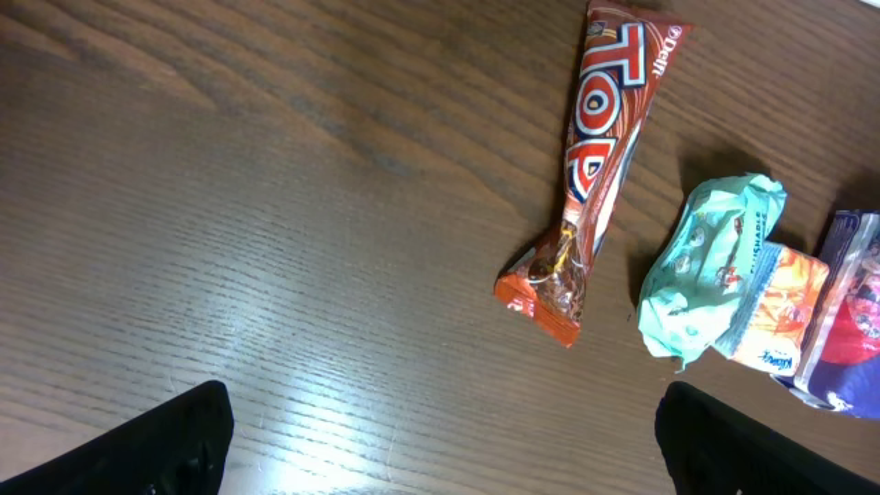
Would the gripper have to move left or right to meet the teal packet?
Right, judging by the image.
